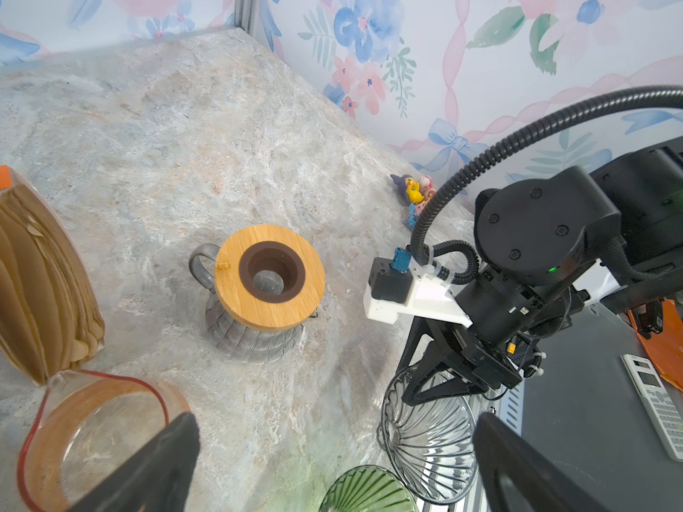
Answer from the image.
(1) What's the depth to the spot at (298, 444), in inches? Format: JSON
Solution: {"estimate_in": 11.7}
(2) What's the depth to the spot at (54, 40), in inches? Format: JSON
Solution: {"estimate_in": 17.3}
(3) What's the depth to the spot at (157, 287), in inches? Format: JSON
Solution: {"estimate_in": 12.6}
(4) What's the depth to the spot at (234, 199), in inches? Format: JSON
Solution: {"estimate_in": 16.7}
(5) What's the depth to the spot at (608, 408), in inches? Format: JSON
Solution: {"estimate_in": 19.8}
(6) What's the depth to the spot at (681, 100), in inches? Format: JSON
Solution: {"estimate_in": 5.5}
